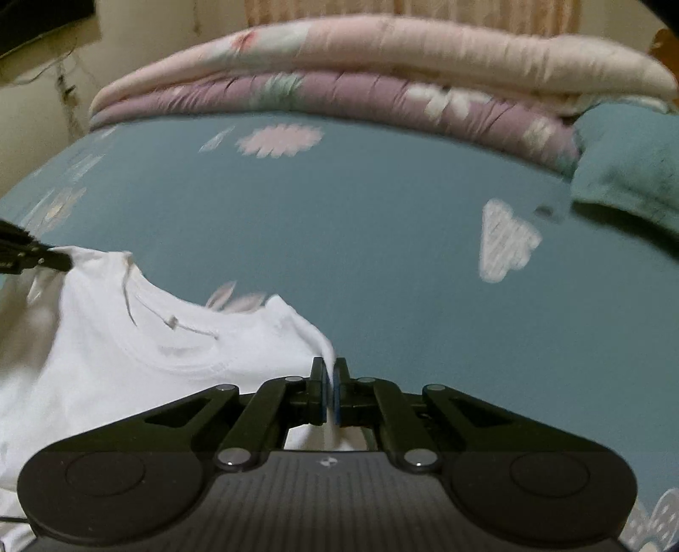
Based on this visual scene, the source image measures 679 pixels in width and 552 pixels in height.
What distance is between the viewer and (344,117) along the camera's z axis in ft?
1.795

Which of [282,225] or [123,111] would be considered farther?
[123,111]

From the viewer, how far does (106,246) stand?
1.089 ft

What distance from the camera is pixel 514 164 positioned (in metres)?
0.419

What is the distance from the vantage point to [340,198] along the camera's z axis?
0.356 meters

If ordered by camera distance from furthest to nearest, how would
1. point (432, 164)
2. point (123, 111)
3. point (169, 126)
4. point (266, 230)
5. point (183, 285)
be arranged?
point (123, 111) > point (169, 126) > point (432, 164) > point (266, 230) > point (183, 285)

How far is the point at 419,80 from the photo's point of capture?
0.466 meters

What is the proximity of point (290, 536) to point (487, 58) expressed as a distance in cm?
59.9

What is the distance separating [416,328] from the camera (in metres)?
0.231

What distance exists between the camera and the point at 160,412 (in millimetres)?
70

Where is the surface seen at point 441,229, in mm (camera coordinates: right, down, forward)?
(117, -64, 308)

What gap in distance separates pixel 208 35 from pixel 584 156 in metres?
2.588

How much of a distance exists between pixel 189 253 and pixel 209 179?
0.166 metres

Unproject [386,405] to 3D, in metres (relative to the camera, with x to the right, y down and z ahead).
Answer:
(0.016, 0.032, 0.082)

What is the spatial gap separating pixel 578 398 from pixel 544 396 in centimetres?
3.5

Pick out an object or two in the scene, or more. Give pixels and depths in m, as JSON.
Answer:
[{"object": "T-shirt", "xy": [148, 340], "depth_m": 0.195}]

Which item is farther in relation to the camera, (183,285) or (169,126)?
(169,126)

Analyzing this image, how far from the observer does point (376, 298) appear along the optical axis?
9.97 inches
